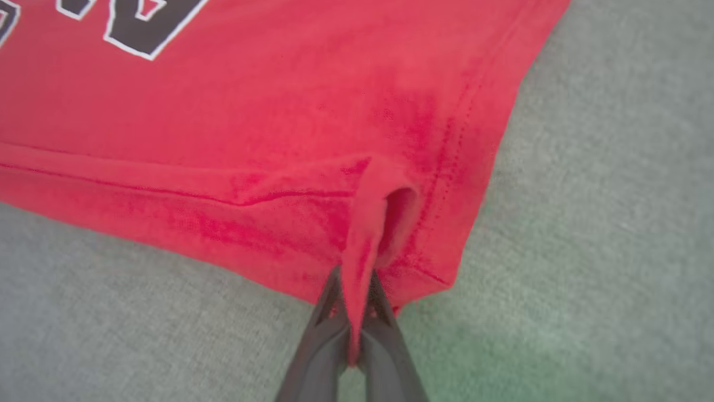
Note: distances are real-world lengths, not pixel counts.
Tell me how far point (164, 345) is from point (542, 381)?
127 millimetres

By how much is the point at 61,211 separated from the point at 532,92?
0.626 feet

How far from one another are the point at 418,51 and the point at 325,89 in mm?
39

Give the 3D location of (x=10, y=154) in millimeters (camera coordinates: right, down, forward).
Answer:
(-144, -20, 132)

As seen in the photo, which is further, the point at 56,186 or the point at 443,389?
the point at 56,186

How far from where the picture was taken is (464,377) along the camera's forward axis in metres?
0.104

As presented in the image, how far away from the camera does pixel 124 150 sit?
0.131 meters

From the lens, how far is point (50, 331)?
123mm

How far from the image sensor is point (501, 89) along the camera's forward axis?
12.4 cm

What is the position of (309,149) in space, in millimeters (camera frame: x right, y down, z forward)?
(-18, -19, 127)

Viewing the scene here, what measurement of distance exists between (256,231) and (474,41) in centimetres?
10.9

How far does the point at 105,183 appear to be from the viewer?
0.410 ft

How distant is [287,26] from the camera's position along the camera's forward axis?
14.3cm

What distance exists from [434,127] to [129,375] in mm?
141

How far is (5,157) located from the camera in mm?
132

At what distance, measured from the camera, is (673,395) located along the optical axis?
0.323ft

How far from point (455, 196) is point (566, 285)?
0.046 meters

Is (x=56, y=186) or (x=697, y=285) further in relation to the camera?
(x=56, y=186)

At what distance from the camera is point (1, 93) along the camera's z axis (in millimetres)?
145

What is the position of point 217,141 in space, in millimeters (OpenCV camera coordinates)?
(-54, -23, 130)
